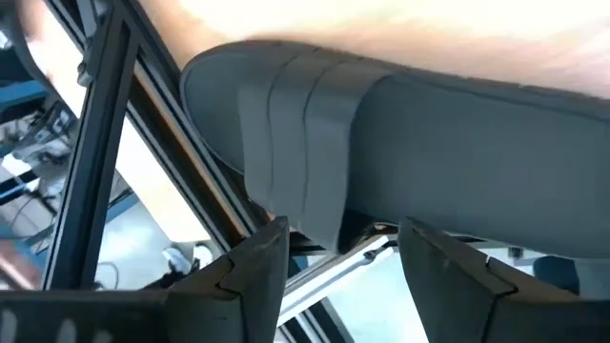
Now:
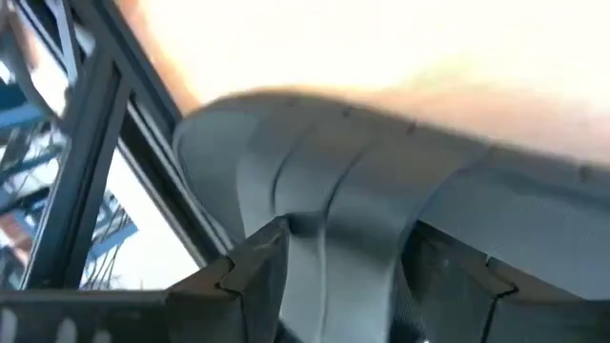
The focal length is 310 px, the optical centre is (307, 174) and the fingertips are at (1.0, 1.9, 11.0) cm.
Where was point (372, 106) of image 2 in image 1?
[328, 46]
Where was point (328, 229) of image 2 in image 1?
[306, 135]
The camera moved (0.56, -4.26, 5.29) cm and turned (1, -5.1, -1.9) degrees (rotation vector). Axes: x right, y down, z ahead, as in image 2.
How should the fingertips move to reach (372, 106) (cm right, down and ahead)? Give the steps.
Same point in image 1: (328, 46)
Lens distortion: small
Without the rotation = (328, 46) rotated by (-1, 5.1, 1.9) degrees = (360, 52)
Parallax in y = 52 − 106 = -54 px
Pixels from centre = 52 − 174 = -122 px
Depth = (focal length × move down − pixels from centre × move ahead) / parallax = (310 × (-4.26) − (-122) × 5.29) / (-54) = (-1320.6 − (-645.38)) / (-54) = -675.22 / (-54) = 12.5 cm
Right of the camera = (x − centre x) × depth / focal length = (372 − 307) × 12.5 / 310 = 2.6 cm
Down from the camera = (y − centre y) × depth / focal length = (106 − 174) × 12.5 / 310 = -2.7 cm
From the fingertips = (right, down, depth) − fingertips = (2.6, -2.7, 12.5) − (1.0, 1.9, 11.0) = (1.6, -4.6, 1.5) cm
Between the fingers? no
